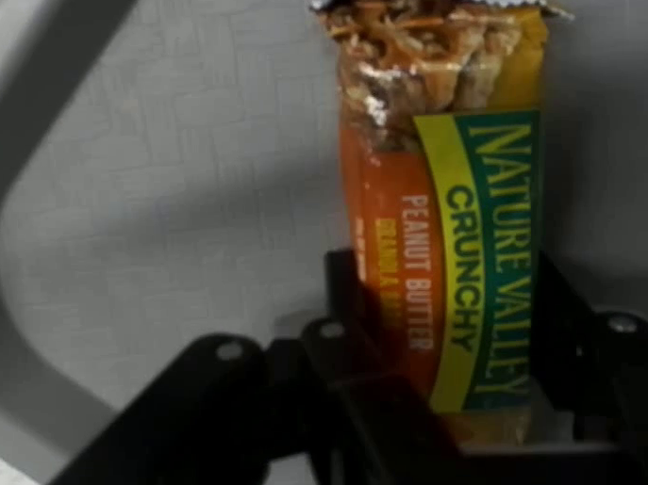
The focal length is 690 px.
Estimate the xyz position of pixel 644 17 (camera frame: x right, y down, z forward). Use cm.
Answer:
(7.2, -5.1, 15.6)

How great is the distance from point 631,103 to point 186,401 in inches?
4.80

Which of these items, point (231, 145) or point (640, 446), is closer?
point (640, 446)

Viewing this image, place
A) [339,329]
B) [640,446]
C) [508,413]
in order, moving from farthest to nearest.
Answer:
1. [508,413]
2. [339,329]
3. [640,446]

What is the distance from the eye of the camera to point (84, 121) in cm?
16.5

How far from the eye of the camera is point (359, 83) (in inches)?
5.27

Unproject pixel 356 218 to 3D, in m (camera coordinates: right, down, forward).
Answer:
(0.007, -0.005, 0.145)

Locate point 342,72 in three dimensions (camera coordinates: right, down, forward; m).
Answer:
(0.004, -0.034, 0.137)

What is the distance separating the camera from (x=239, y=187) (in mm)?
169

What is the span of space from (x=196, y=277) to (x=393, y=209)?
0.201ft

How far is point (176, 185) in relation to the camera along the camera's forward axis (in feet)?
0.555

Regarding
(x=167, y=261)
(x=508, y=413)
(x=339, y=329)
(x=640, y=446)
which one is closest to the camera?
(x=640, y=446)

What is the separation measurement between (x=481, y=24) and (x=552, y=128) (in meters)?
0.044

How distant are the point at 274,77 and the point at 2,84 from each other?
60mm

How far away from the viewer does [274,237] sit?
0.566 ft

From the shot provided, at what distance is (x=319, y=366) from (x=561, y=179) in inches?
3.38

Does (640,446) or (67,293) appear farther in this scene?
(67,293)

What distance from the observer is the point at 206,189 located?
169 mm

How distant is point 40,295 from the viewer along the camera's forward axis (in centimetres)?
17.8

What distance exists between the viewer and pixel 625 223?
169mm

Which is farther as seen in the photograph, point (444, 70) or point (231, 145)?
point (231, 145)

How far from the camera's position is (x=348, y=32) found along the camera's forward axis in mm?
133

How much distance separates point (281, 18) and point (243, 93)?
0.020 m
